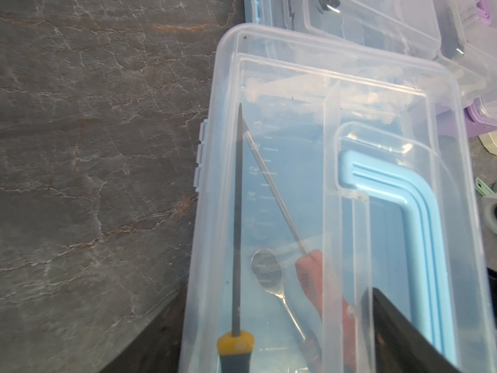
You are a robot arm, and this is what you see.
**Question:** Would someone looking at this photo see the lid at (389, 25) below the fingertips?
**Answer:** no

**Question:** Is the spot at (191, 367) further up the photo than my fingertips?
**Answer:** no

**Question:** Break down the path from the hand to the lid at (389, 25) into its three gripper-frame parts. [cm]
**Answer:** 9.8 to the right, 12.0 up, 14.8 forward

